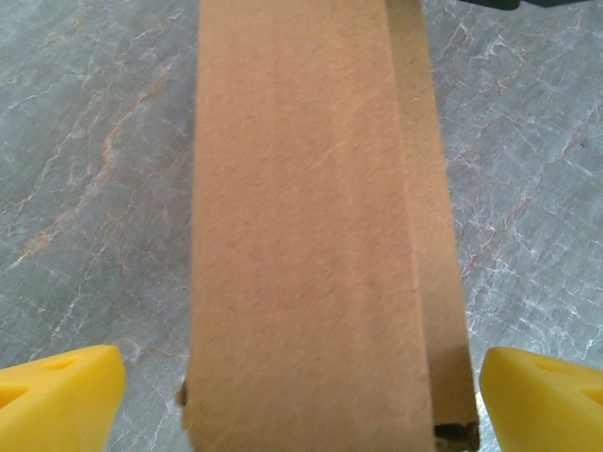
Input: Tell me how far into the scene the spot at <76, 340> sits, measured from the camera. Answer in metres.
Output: Approx. 0.233 m
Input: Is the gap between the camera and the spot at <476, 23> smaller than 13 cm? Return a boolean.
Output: False
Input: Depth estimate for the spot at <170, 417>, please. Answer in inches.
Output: Approx. 8.8 in
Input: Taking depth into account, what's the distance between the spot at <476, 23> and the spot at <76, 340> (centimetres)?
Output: Approx. 38.2 cm
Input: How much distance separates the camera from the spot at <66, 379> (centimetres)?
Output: Approx. 7.3 cm
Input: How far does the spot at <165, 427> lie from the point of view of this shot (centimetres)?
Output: Approx. 22.1 cm
